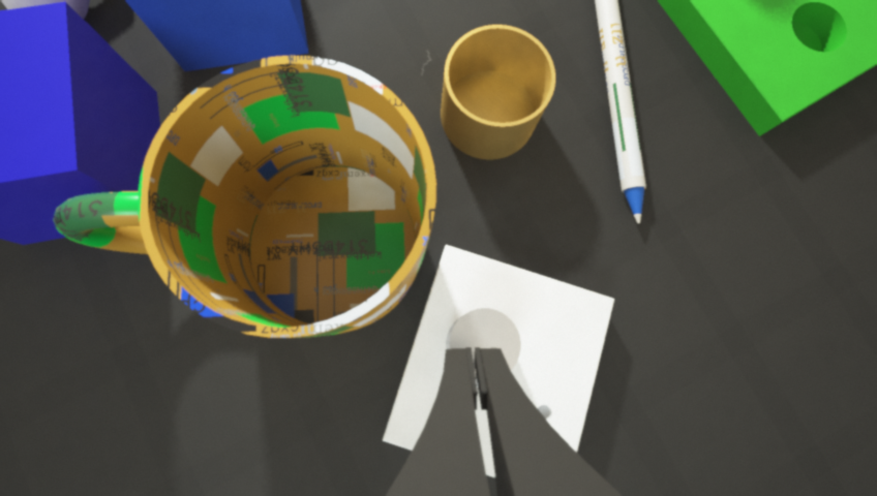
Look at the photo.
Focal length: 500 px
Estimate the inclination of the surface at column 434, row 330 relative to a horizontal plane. 0 deg
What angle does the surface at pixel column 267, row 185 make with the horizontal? 86 deg
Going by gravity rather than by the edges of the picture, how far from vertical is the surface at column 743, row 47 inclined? 90 deg
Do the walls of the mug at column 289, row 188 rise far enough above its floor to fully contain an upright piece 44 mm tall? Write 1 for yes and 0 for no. 1
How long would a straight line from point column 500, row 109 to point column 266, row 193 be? 105 mm
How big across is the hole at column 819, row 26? 25 mm
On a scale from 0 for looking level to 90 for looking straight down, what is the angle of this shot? 78 deg
